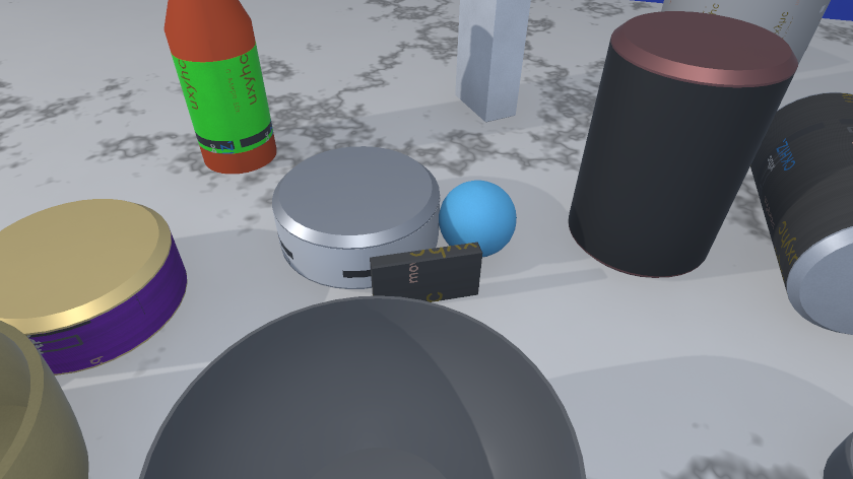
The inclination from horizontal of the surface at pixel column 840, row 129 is 21 deg.
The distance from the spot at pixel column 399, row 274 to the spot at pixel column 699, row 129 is 5 inches.
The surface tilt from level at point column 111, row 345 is 90 deg.
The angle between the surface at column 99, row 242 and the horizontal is 0 deg.
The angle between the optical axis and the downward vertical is 49 deg.
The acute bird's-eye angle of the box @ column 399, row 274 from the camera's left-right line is 13 deg.
